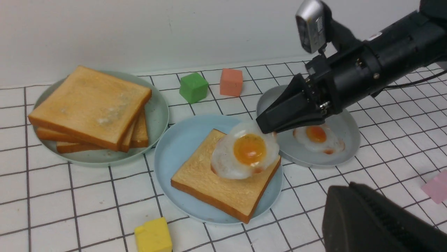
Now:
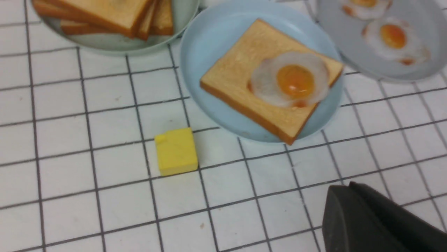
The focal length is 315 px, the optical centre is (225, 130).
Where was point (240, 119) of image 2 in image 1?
[205, 208]
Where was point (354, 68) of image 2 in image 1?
[289, 160]
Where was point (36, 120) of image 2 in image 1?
[31, 227]
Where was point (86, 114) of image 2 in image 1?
[75, 218]
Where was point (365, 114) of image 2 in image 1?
[302, 194]
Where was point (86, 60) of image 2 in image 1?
[75, 173]
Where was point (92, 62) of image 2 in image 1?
[80, 174]
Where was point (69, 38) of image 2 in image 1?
[62, 156]
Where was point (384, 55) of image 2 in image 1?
[310, 148]
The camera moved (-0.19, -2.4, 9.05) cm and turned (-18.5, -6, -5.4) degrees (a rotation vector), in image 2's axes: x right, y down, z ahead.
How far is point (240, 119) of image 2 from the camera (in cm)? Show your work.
Match in image 1: (205, 208)
Lens distortion: small
With the camera's turn undone = (205, 208) rotated by (18.5, 6, 5.4) degrees = (236, 104)
Parallax in y = 104 - 119 = -15 px
Pixels from centre = 104 - 130 = -26 px
Depth = (focal length · move down - pixels from centre · move ahead) / parallax = (315 · (-2.4) - (-26) · 9.05) / (-15) = (-756 - (-235.3)) / (-15) = -520.7 / (-15) = 34.7 cm
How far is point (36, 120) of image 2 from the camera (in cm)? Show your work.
Match in image 1: (31, 227)
Lens distortion: small
With the camera's turn undone = (31, 227) rotated by (18.5, 6, 5.4) degrees = (77, 105)
Parallax in x = 77 - 36 = 41 px
Pixels from centre = 77 - 225 = -148 px
Depth = (focal length · move right - pixels from centre · move ahead) / parallax = (315 · (-0.19) - (-148) · 9.05) / 41 = (-59.85 - (-1339.4)) / 41 = 1279.55 / 41 = 31.2 cm
